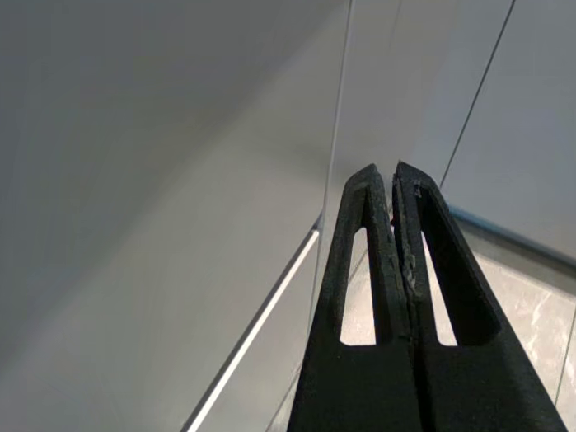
Q1. Which is nearest the camera out of the surface at column 500, row 254 and the surface at column 200, row 296?
A1. The surface at column 200, row 296

Q2. Which is nearest the camera out of the surface at column 444, row 162 and the surface at column 282, row 265?
A2. The surface at column 282, row 265

Q3. Which is nearest the camera out of the surface at column 262, row 319 and the surface at column 502, row 165?
A3. The surface at column 262, row 319

Q4. Is the surface at column 480, row 117 less than 60 in from the camera?
A4. Yes

Q5. need distance the surface at column 262, row 319 to the surface at column 444, row 162
(in inches)
A5. Roughly 21.4 in

